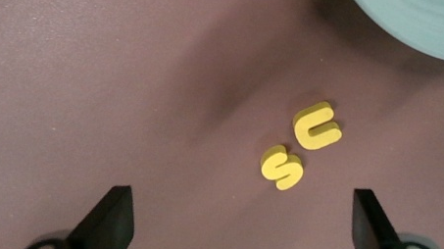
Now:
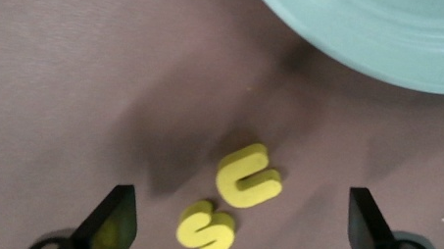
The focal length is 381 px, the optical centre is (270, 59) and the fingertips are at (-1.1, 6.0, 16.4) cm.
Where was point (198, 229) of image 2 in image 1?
[277, 166]
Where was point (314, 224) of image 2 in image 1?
[362, 164]
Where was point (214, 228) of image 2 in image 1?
[289, 165]
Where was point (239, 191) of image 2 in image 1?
[310, 136]
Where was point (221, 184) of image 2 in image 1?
[297, 131]
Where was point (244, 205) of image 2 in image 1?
[313, 147]
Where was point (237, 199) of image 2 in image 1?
[308, 142]
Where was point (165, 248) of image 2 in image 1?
[248, 180]
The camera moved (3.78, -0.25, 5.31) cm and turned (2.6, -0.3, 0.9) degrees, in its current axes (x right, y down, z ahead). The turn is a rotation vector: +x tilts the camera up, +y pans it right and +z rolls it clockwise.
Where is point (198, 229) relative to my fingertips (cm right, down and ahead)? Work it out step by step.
Same point in image 1: (277, 166)
Lens distortion: small
With the camera's turn undone = (277, 166) rotated by (-2.6, 0.3, -0.9) degrees = (281, 185)
Disparity in x = 281 - 198 = 83 px
Pixels from centre = 281 - 270 = 11 px
Depth = (focal length · move right - pixels from centre · move ahead) / disparity = (381 · 3.78 - 11 · 5.31) / 83 = (1440.18 - 58.41) / 83 = 1381.77 / 83 = 16.6 cm
Right of the camera = (x - centre x) · depth / focal length = (198 - 270) · 16.6 / 381 = -3.1 cm
Down from the camera = (y - centre y) · depth / focal length = (229 - 59) · 16.6 / 381 = 7.4 cm
Offset = (right, down, depth) - fingertips = (-3.1, 7.4, 16.6) - (-1.1, 6.0, 16.4) = (-2.0, 1.4, 0.2) cm
Between the fingers? maybe
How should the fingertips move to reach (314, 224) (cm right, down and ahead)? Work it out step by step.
Same point in image 1: (362, 164)
Lens distortion: small
With the camera's turn undone = (362, 164) rotated by (-2.6, 0.3, -0.9) degrees = (367, 181)
Disparity in x = 367 - 314 = 53 px
Pixels from centre = 367 - 270 = 97 px
Depth = (focal length · move right - pixels from centre · move ahead) / disparity = (381 · 3.78 - 97 · 5.31) / 53 = (1440.18 - 515.07) / 53 = 925.11 / 53 = 17.5 cm
Right of the camera = (x - centre x) · depth / focal length = (314 - 270) · 17.5 / 381 = 2.0 cm
Down from the camera = (y - centre y) · depth / focal length = (224 - 59) · 17.5 / 381 = 7.6 cm
Offset = (right, down, depth) - fingertips = (2.0, 7.6, 17.5) - (-1.1, 6.0, 16.4) = (3.1, 1.6, 1.1) cm
Between the fingers? no
